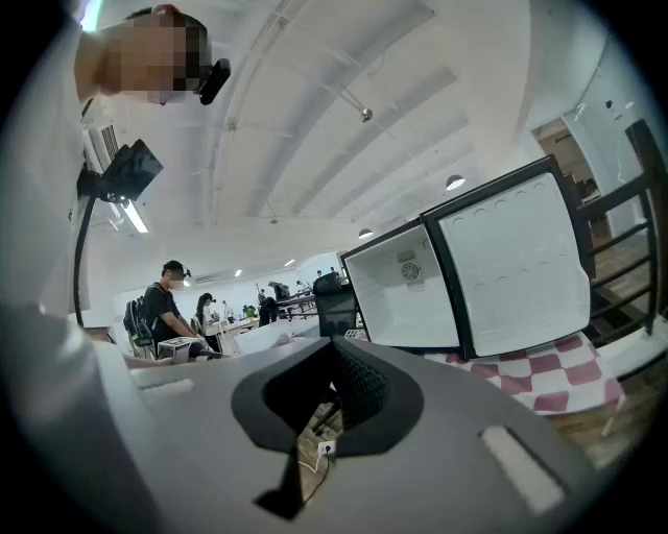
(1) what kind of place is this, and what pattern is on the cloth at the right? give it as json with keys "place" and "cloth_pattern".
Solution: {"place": "large indoor workspace", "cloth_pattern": "checkered"}
(2) What is the depth value of the fridge at 402,287 in m? Tell me briefly.
Solution: About 0.77 metres.
(3) How far back from the lens is the surface at 476,238 in m? Tell me briefly.
Solution: 0.33 metres, roughly.
(4) Which of these is closer to the viewer: the surface at 374,172 or the surface at 297,272? Tell me briefly.
Solution: the surface at 374,172
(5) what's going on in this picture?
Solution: a wide fisheye view from a gripper shows an open, empty mini fridge on a checkered cloth, with a few people around in a big white room.
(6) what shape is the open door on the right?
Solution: it's roughly a rectangle.
